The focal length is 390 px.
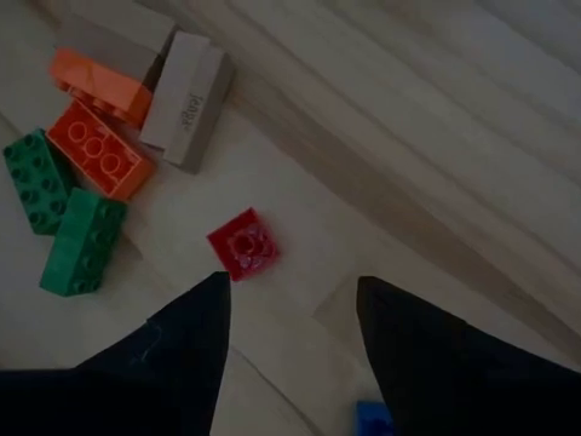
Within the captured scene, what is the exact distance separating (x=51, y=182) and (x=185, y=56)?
0.117 meters

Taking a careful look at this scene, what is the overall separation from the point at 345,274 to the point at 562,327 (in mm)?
121

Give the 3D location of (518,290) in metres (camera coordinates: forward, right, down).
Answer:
(0.231, 0.128, 0.041)

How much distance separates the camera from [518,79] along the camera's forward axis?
24.2cm

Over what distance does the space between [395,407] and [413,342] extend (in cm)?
1.9

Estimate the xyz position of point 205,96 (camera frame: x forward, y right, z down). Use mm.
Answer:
(234, -52, -73)

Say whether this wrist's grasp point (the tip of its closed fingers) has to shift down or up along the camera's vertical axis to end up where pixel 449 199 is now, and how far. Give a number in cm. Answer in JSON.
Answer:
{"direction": "up", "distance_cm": 3.0}

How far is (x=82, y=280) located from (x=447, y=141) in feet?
0.770

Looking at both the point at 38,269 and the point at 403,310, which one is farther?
the point at 38,269

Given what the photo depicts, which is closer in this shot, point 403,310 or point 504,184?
point 403,310

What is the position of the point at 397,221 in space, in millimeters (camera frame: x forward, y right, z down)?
(240, 63, 2)

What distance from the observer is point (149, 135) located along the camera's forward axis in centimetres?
24.3

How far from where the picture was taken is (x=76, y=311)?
25.3 centimetres

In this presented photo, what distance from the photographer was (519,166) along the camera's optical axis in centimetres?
23.7

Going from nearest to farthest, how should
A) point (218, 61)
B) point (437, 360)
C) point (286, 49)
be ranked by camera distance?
point (437, 360) → point (218, 61) → point (286, 49)

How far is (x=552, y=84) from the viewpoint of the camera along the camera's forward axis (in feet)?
0.786

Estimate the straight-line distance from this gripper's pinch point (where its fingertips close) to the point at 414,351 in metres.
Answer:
0.040

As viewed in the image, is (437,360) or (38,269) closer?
(437,360)

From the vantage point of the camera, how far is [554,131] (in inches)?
9.33

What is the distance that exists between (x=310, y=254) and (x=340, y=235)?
2.2 centimetres

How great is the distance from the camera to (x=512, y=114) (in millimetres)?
240

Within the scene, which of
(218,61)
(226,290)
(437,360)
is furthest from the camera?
(218,61)

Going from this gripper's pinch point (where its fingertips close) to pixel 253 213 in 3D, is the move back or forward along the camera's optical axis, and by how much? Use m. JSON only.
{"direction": "forward", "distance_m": 0.114}

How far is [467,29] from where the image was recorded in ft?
0.810

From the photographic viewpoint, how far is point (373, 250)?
0.240 metres

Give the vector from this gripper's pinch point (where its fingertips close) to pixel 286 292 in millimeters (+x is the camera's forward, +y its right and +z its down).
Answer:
(133, -5, 27)

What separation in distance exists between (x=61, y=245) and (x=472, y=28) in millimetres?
281
